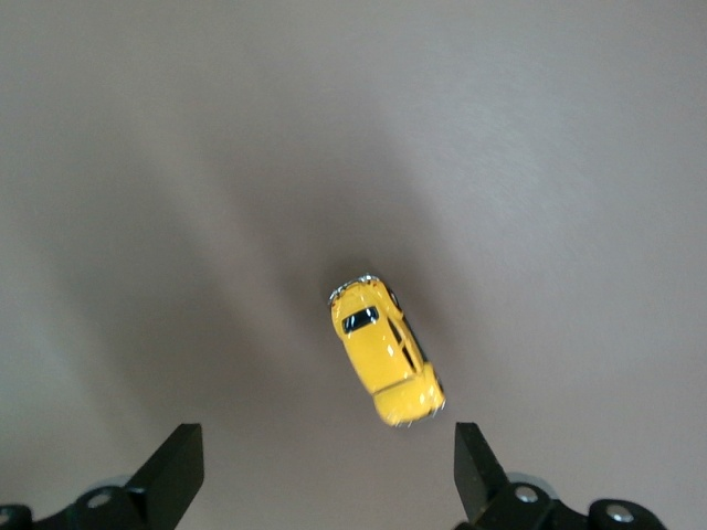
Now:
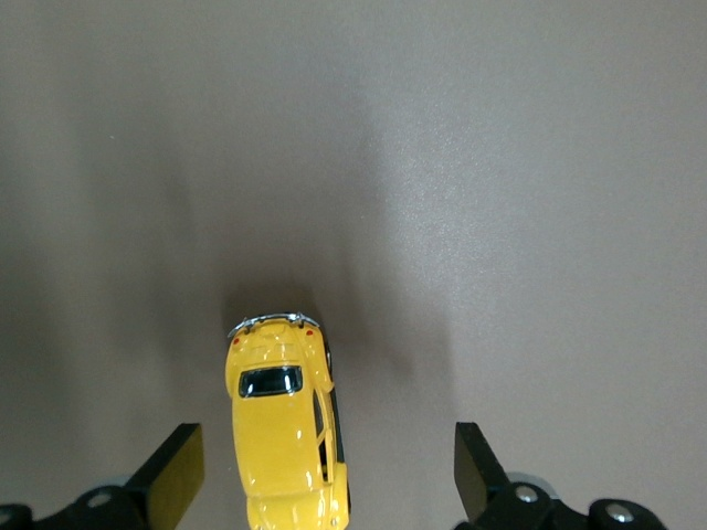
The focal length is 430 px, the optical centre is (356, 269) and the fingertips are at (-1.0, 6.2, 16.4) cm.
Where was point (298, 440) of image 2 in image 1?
[389, 351]
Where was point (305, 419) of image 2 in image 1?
[388, 336]
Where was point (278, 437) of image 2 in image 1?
[377, 352]
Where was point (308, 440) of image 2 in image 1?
[395, 349]
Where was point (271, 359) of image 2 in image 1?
[356, 306]
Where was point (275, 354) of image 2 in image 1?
[358, 303]
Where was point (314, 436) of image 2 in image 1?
[397, 345]
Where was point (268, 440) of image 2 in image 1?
[371, 355]
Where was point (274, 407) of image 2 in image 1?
[367, 334]
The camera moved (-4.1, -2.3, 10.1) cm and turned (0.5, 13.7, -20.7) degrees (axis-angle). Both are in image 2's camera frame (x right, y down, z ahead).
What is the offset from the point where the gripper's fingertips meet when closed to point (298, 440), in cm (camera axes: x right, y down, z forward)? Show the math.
In image 1: (389, 351)
Lens distortion: small
Without the rotation = (389, 351) rotated by (-0.5, -13.7, 20.7) degrees = (255, 344)
Disparity in y = 344 − 440 = -96 px
Pixels from centre = 344 − 269 = 75 px
Depth = (focal length × move down − pixels from centre × move ahead) / disparity = (430 × (-2.3) − 75 × 10.1) / (-96) = (-989 − 757.5) / (-96) = -1746.5 / (-96) = 18.2 cm
Right of the camera = (x − centre x) × depth / focal length = (298 − 356) × 18.2 / 430 = -2.5 cm
Down from the camera = (y − centre y) × depth / focal length = (440 − 269) × 18.2 / 430 = 7.2 cm
From the fingertips = (right, down, depth) − fingertips = (-2.5, 7.2, 18.2) − (-1.0, 6.2, 16.4) = (-1.5, 1.0, 1.8) cm
If I closed now, would that point be between the fingertips? no
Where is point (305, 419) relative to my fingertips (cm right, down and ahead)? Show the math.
In image 1: (388, 336)
Lens distortion: small
Without the rotation = (388, 336) rotated by (-0.5, -13.7, 20.7) degrees = (260, 329)
Disparity in y = 329 − 419 = -90 px
Pixels from centre = 329 − 269 = 60 px
Depth = (focal length × move down − pixels from centre × move ahead) / disparity = (430 × (-2.3) − 60 × 10.1) / (-90) = (-989 − 606) / (-90) = -1595 / (-90) = 17.7 cm
Right of the camera = (x − centre x) × depth / focal length = (305 − 356) × 17.7 / 430 = -2.1 cm
Down from the camera = (y − centre y) × depth / focal length = (419 − 269) × 17.7 / 430 = 6.2 cm
From the fingertips = (right, down, depth) − fingertips = (-2.1, 6.2, 17.7) − (-1.0, 6.2, 16.4) = (-1.1, 0.0, 1.3) cm
If I closed now, would that point be between the fingertips? maybe
